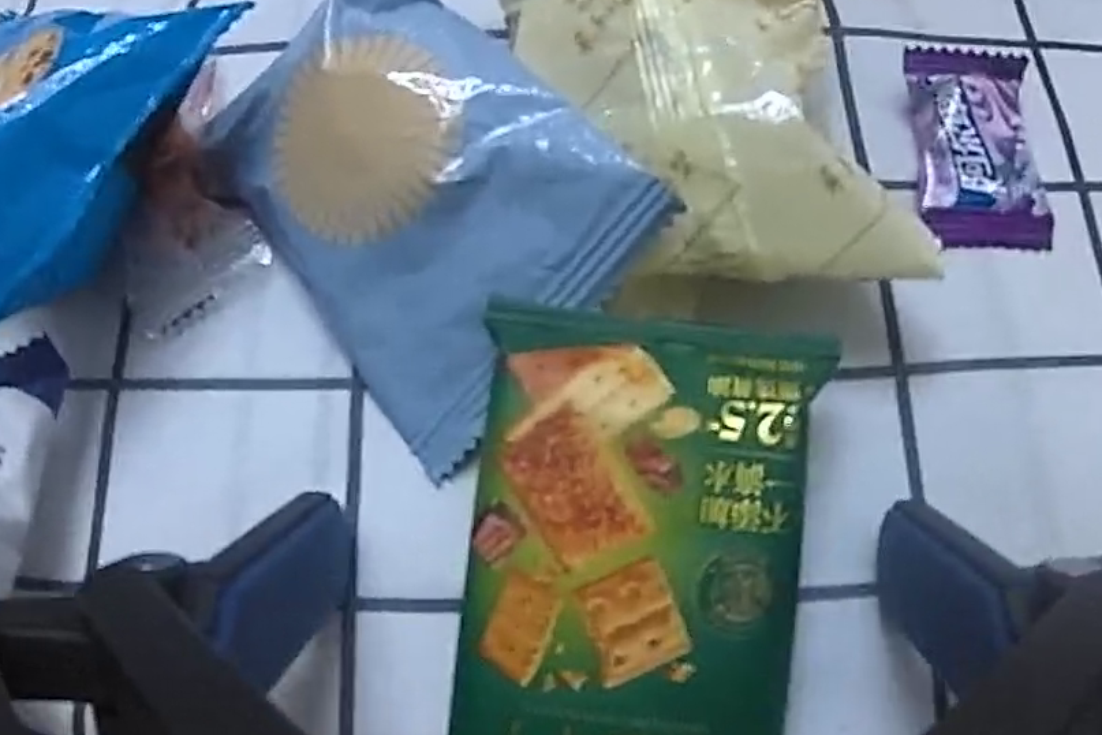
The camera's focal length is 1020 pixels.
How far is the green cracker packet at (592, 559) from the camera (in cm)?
13.0
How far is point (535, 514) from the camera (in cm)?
12.7
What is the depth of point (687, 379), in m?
0.132
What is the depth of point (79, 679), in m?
0.079
